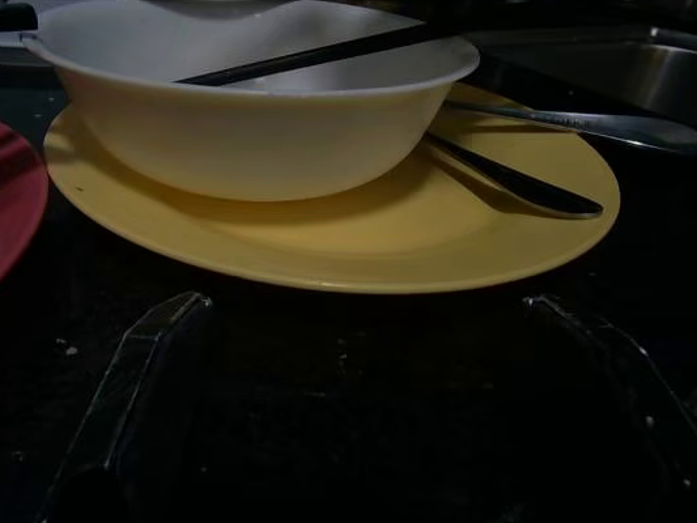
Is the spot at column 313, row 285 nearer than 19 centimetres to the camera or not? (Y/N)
Y.

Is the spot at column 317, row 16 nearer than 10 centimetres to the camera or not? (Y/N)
N.

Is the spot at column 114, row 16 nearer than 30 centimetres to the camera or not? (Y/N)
Y.

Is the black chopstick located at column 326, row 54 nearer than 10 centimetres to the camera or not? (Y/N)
N.

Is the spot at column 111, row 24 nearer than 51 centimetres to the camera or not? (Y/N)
Y.

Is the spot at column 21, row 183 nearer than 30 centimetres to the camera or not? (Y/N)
Y.

